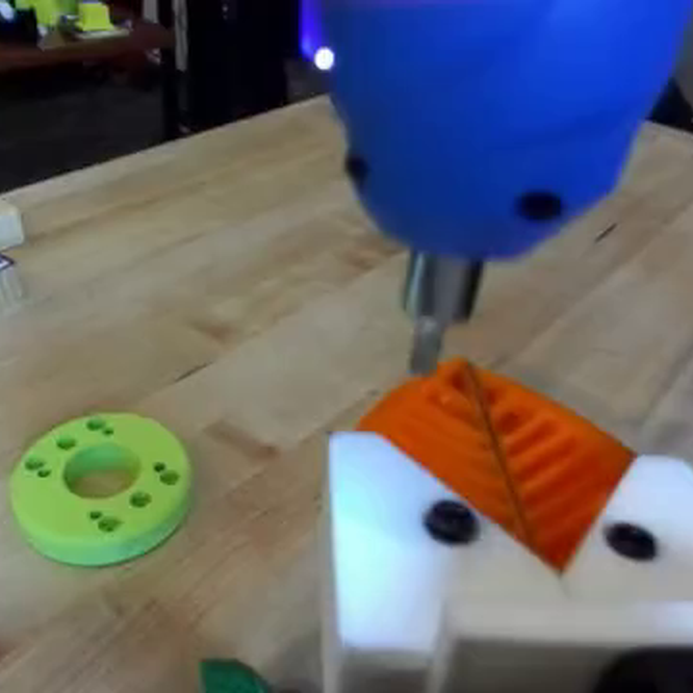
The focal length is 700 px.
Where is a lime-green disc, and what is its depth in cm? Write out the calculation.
Position in the image: (91, 530)
Edge pixels: (10, 489), (189, 489)
Size in pixels = 189 - 10 = 179 px
Physical size: about 8.9 cm
Depth = focal length * physical size / size in pixels = 700 * 8.9 / 179 = 34.8 cm
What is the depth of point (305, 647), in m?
0.31
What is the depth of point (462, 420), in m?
0.14
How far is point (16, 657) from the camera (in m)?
0.30
